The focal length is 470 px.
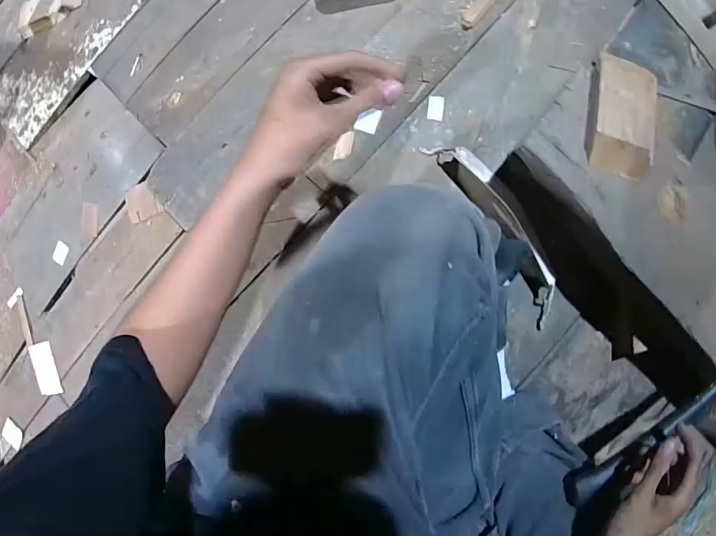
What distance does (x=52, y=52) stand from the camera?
1.961ft

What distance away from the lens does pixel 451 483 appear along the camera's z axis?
0.430 meters

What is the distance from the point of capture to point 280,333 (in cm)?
35.4

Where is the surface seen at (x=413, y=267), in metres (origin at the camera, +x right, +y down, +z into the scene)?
(0.037, 0.000, 0.313)

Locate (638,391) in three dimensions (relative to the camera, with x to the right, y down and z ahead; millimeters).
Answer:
(389, 180, 549)

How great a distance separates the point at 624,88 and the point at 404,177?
0.919 ft

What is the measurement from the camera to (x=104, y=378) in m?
0.272

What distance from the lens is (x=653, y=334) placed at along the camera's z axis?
520 millimetres

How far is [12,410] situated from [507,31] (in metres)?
0.973

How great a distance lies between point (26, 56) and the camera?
23.69 inches

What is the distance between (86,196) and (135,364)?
40.9 cm

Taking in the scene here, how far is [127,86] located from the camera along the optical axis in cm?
58.4

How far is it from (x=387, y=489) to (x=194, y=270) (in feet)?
0.753

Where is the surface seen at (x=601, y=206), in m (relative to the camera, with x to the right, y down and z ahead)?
(0.244, -0.054, 0.419)

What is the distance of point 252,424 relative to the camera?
13.94 inches

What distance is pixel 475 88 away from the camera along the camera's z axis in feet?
1.825

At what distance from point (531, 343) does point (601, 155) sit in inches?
9.92
